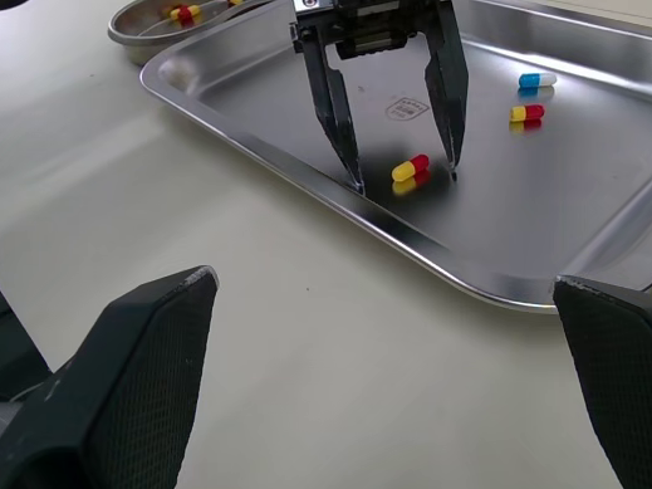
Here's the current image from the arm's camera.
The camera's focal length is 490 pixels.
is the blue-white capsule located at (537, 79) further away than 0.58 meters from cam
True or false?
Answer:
false
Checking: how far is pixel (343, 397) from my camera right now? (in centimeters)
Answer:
About 15.9 centimeters.
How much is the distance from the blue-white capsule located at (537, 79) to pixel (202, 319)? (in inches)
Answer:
About 9.8 inches, straight-line.
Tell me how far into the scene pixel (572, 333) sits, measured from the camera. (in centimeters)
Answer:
The depth is 9.5 centimeters.
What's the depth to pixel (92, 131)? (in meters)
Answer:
Estimated at 0.322 meters.
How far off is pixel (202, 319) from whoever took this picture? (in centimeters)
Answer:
I'd say 9.5 centimeters.
